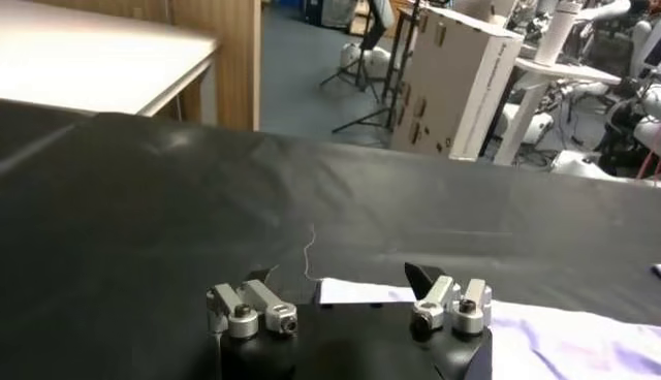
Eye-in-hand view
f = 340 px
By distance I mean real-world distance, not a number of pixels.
direct distance point (x=316, y=37)–point (x=274, y=331) - 5463 mm
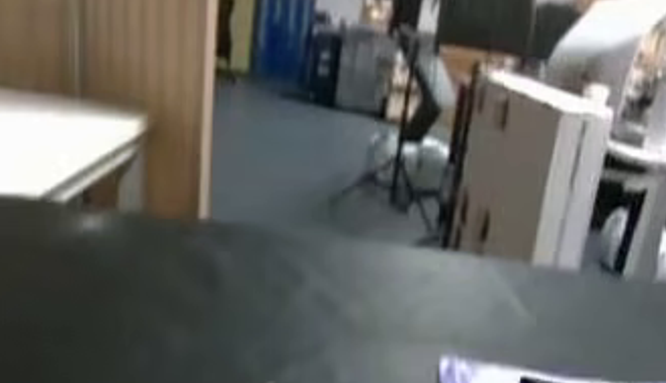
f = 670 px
direct distance point (x=53, y=272)–point (x=565, y=61) - 2687 mm
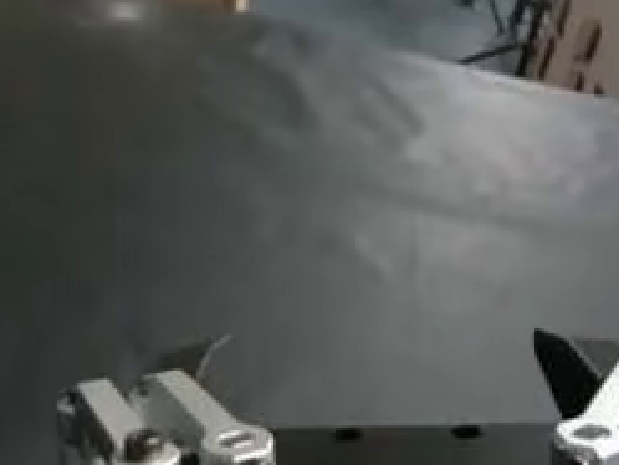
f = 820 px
direct distance point (x=398, y=113)–point (x=23, y=269) - 260 mm
